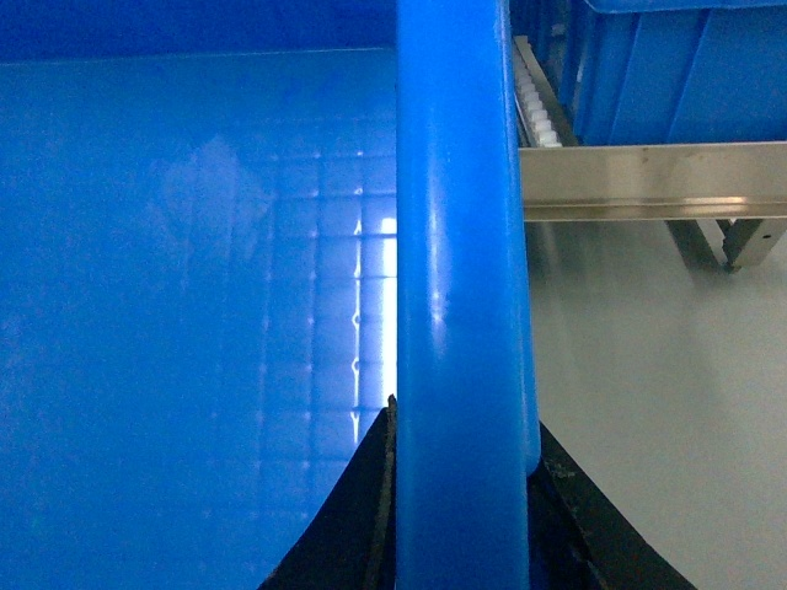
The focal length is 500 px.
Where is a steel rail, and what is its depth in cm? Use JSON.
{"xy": [652, 180], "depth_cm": 62.0}
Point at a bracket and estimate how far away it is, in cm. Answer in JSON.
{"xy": [729, 241], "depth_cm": 92.3}
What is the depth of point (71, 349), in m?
0.236
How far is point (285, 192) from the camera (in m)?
0.249
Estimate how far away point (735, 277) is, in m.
0.914
